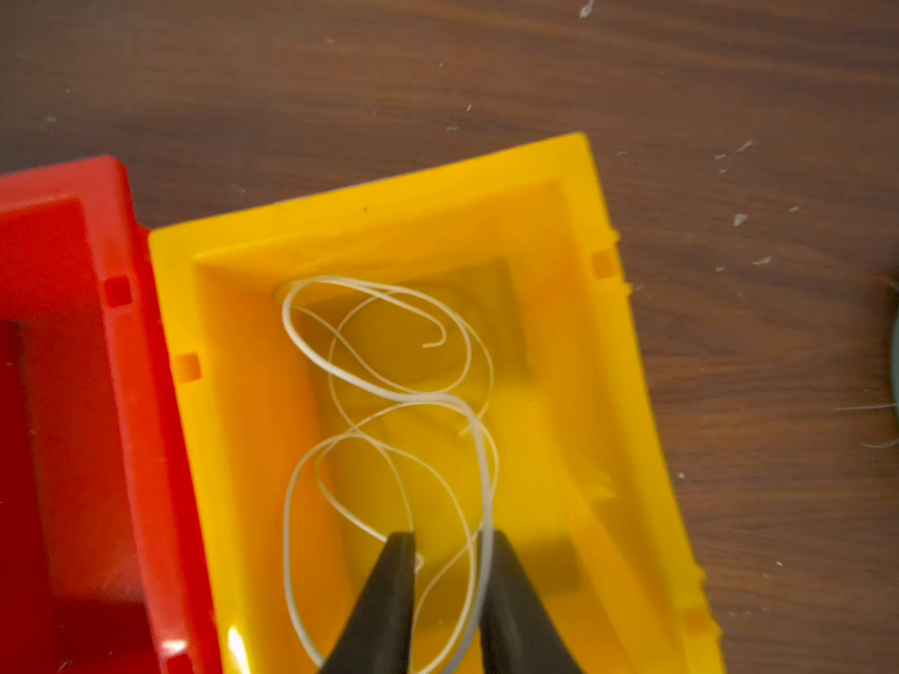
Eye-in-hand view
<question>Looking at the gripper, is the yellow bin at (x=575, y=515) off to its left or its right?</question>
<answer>right</answer>
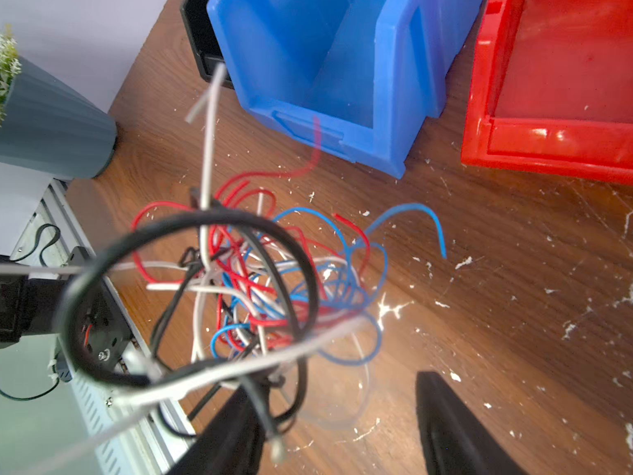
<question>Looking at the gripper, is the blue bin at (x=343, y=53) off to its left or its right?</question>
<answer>right</answer>
